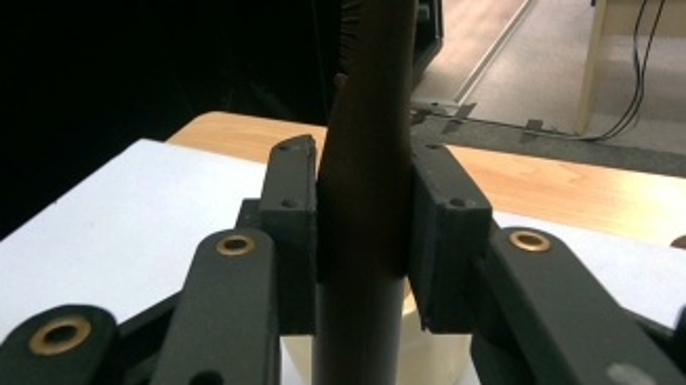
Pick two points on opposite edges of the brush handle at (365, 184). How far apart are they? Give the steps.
True size ≈ 1.8 cm
Edges: (318, 182), (408, 187)
Apparent size = sqrt((408 - 318)^2 + (187 - 182)^2) = 90 px
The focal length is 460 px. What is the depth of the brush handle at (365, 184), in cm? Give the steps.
Distance = focal length * true size / apparent size = 460 * 1.8 / 90 = 9.2 cm
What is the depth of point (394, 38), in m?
0.08
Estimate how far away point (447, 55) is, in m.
2.08
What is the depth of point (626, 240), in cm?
30.4
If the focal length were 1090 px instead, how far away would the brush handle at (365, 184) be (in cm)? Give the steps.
Distance = focal length * true size / apparent size = 1090 * 1.8 / 90 = 21.8 cm
